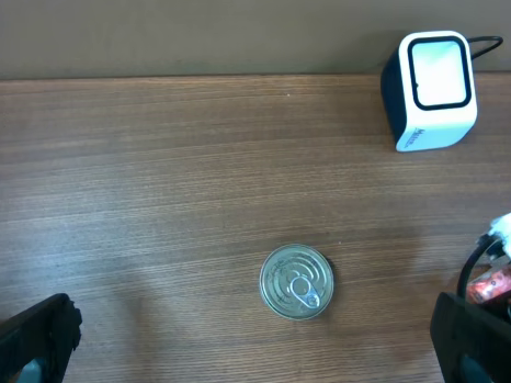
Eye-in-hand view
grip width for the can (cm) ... 7
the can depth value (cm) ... 36
